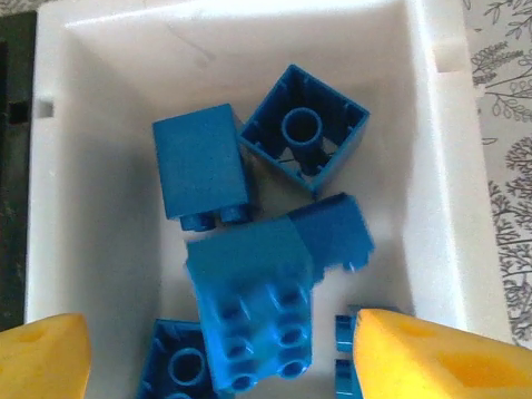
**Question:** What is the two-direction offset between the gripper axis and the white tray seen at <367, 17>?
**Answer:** 4.4 centimetres to the right, 5.8 centimetres up

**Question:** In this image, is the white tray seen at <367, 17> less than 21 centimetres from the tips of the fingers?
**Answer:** yes

